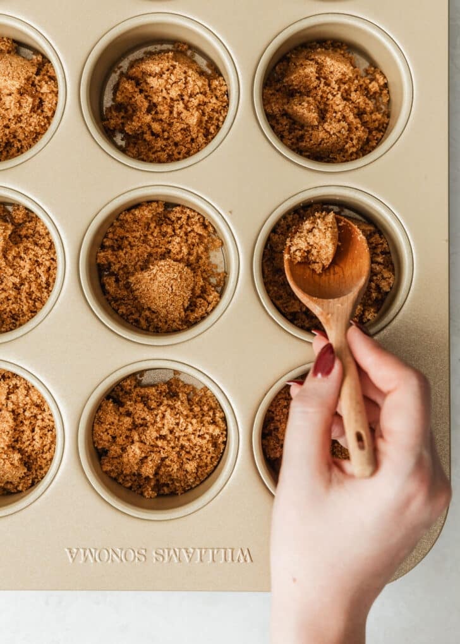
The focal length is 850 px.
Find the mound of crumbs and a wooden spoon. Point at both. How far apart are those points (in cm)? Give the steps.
Mound of crumbs: at (160, 436), depth ≈ 41.2 cm
Wooden spoon: at (336, 321), depth ≈ 38.3 cm
Offset in the image plane ≈ 9.9 cm
Depth offset = 41.2 − 38.3 = 2.9 cm
Total distance = √(offset in the image plane² + depth offset²) = √(9.9² + 2.9²) = 10.3 cm
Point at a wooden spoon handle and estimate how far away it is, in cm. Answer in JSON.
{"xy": [355, 413], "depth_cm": 34.7}
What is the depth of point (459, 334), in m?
0.45
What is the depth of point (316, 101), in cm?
41.4
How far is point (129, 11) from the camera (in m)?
0.40
